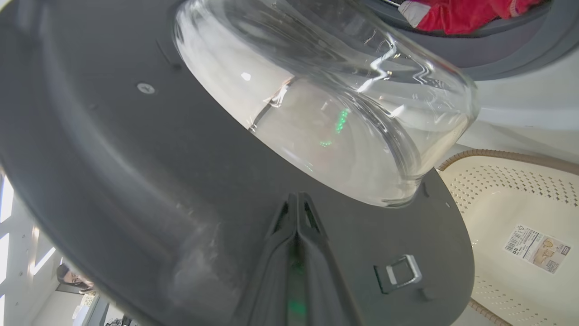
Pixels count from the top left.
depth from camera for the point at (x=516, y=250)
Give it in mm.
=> 386 mm
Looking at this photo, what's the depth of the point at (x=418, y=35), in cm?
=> 29.8 cm
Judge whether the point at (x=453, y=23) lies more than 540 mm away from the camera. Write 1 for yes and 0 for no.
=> 0
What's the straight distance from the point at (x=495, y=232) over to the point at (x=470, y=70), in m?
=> 0.279 m
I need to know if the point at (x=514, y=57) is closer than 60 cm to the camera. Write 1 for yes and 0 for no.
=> 1
